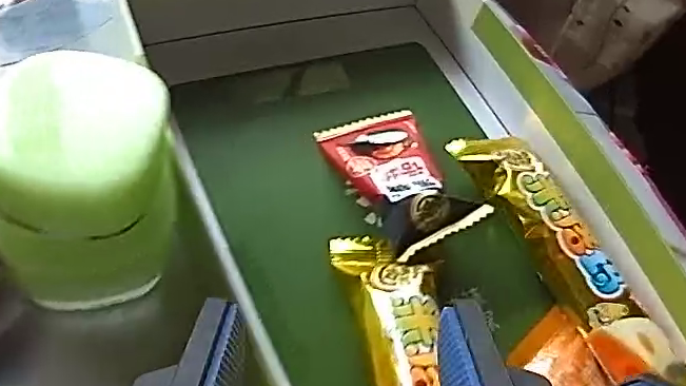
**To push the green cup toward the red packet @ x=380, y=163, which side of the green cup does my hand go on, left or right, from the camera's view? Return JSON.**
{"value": "left"}

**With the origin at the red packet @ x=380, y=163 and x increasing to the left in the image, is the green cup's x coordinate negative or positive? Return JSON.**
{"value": "positive"}

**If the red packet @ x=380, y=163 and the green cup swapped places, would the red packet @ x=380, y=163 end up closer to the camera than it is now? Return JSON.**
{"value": "yes"}

